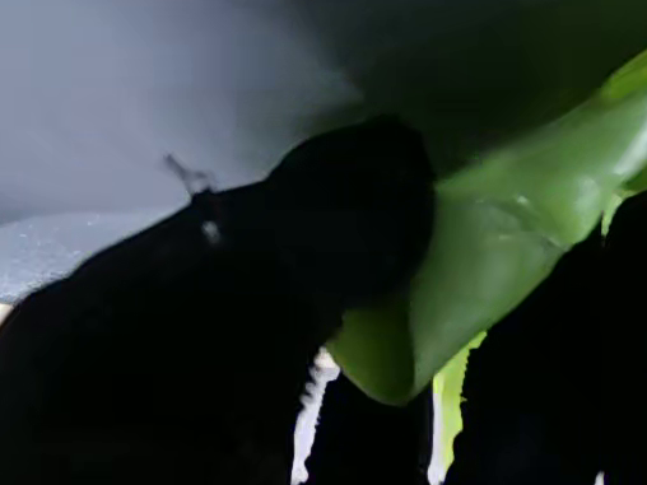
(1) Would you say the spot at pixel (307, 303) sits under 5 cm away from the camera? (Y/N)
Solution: N
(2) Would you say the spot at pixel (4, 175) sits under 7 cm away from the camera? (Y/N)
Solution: N
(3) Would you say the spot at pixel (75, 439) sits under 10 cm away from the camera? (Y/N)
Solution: Y
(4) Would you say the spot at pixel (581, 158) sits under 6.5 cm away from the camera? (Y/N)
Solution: N
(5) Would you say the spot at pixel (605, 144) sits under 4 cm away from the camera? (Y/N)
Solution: N
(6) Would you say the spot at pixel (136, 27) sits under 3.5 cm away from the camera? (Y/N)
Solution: N
